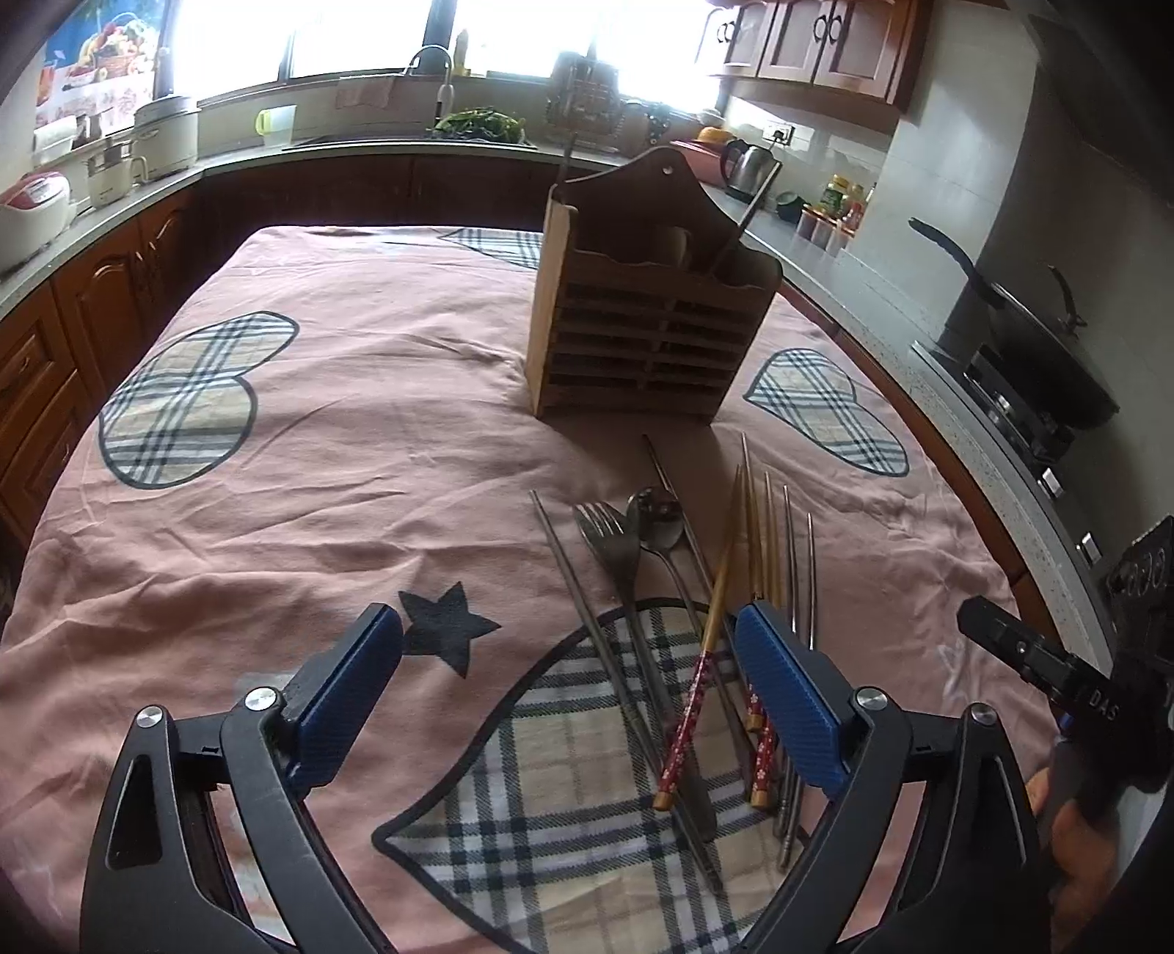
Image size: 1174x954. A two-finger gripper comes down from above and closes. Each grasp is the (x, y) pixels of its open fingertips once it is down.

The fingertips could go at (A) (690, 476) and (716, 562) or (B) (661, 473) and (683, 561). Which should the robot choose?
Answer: B

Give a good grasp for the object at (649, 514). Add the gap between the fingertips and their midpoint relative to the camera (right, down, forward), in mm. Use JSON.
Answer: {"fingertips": [[606, 517], [695, 508]], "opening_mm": 56, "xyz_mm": [48, 17, 246]}

